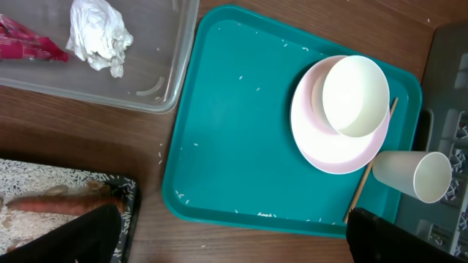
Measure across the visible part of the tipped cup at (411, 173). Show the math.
Physical span ≈ 6.7 cm
Opposite edges: (410, 196), (412, 151)
Apparent span = √((412 − 410)² + (196 − 151)²) = 45 px
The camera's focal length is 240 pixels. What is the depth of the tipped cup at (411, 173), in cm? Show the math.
Depth = focal length × physical span / apparent span = 240 × 6.7 / 45 = 35.7 cm
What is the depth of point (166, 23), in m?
0.310
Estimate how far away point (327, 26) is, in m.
0.380
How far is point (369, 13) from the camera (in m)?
0.400
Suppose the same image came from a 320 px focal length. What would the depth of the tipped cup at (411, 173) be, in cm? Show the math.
Depth = focal length × physical span / apparent span = 320 × 6.7 / 45 = 47.6 cm
